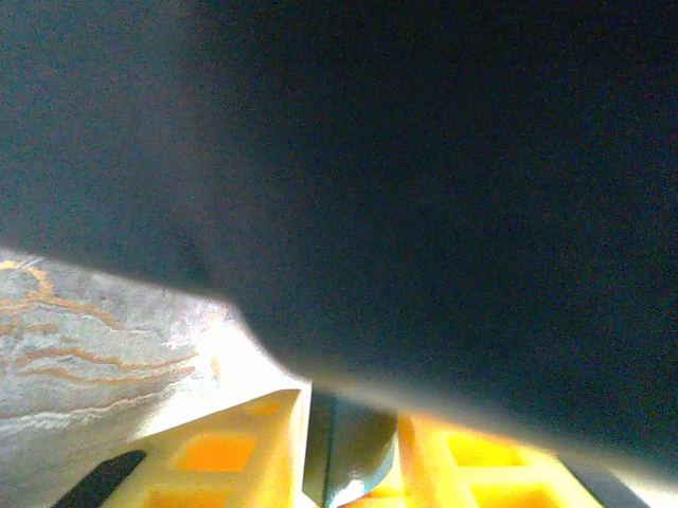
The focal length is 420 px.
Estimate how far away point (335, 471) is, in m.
0.08
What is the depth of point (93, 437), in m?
0.08
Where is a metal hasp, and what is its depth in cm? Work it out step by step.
Pixel: (352, 436)
Endpoints: (306, 447), (392, 456)
Size in the image = √((392 - 306)² + (456 - 447)²) = 86 px
True size ≈ 1.8 cm
Distance = focal length · true size / size in the image = 420 · 1.8 / 86 = 8.8 cm
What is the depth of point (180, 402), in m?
0.10
